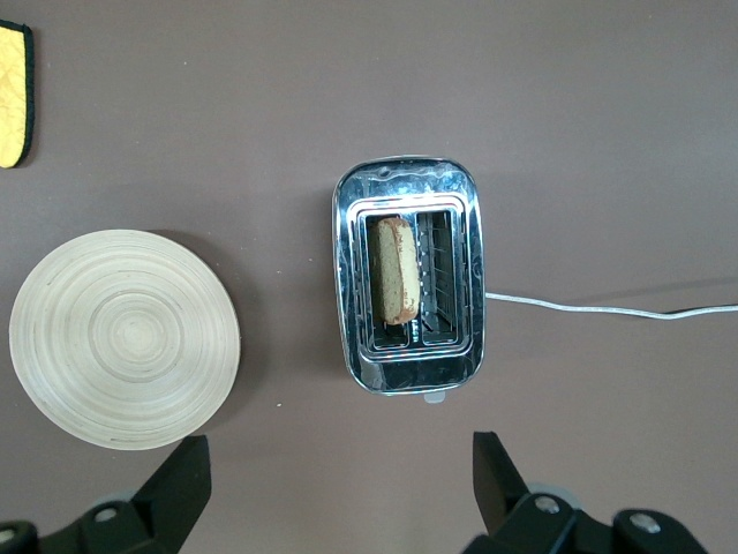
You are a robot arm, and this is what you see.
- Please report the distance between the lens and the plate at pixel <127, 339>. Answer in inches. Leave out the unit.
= 24.5
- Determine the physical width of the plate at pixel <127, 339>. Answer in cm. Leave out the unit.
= 30.2
